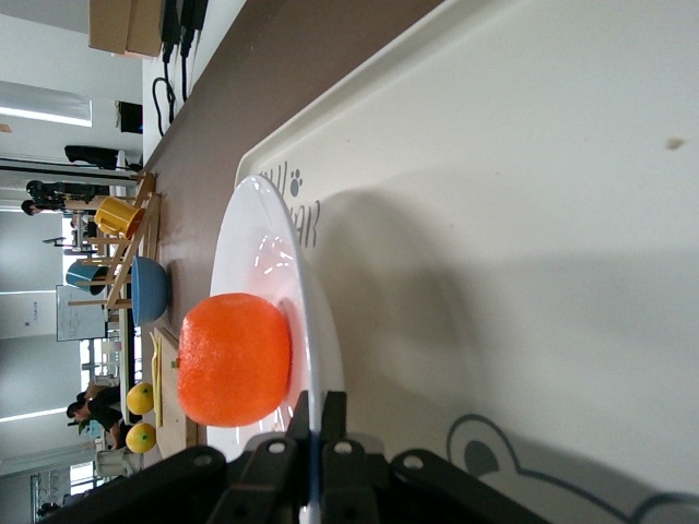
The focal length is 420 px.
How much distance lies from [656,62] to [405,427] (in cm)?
16.1

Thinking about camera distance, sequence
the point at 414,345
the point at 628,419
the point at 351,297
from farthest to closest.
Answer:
the point at 351,297, the point at 414,345, the point at 628,419

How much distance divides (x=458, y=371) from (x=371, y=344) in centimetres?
5.9

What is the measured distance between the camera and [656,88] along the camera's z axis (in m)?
0.11

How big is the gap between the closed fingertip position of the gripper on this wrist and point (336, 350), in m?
0.03

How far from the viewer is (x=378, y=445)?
13.3 centimetres

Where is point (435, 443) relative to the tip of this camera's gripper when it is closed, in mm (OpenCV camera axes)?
(46, 16, 13)

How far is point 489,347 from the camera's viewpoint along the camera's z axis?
0.15 metres

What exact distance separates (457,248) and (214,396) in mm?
134

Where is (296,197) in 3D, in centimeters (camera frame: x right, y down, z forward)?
(-3.8, -4.6, 29.0)

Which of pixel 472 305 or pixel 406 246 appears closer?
pixel 472 305

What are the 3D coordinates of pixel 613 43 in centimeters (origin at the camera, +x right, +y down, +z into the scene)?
(7.1, -6.0, 11.4)

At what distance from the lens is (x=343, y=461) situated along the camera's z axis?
11.2 cm

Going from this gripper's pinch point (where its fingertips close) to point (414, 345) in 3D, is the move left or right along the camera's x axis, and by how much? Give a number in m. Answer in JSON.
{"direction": "right", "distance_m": 0.038}

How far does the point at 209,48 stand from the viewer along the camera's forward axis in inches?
20.22

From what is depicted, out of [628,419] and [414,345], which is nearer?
[628,419]

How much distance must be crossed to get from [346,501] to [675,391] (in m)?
0.08

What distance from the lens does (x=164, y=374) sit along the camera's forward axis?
747 mm

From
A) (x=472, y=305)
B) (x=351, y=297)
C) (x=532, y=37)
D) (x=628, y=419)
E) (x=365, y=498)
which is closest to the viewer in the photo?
(x=365, y=498)

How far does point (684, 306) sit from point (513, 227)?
2.11 inches

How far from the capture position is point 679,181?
102 mm

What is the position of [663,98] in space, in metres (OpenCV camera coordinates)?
(0.078, -0.041, 0.104)

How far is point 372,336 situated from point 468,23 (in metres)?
0.14

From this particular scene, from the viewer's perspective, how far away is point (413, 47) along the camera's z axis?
0.601 ft

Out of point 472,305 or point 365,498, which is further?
point 472,305

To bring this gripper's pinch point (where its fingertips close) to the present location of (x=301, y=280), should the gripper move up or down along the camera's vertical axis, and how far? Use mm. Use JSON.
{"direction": "up", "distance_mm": 54}

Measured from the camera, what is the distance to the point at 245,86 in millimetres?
385
